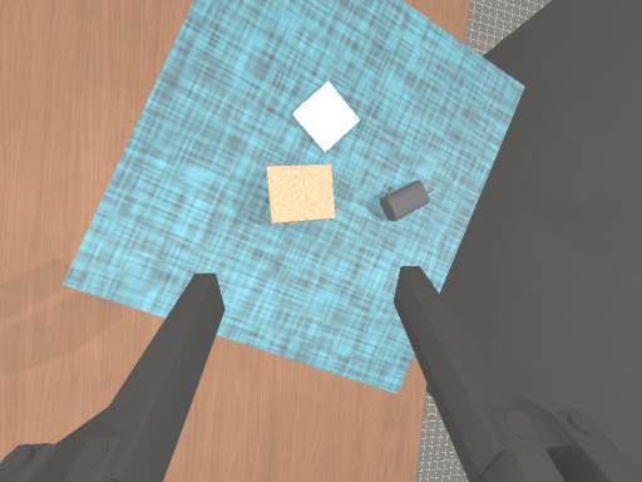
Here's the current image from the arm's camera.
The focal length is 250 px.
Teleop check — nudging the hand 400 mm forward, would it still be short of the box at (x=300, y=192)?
nope
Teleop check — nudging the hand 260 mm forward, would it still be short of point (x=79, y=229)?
nope
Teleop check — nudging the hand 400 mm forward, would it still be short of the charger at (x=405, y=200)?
nope
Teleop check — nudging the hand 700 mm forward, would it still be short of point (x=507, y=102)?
nope
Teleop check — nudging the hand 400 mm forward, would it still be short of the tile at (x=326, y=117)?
nope
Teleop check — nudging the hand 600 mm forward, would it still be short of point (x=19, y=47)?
nope
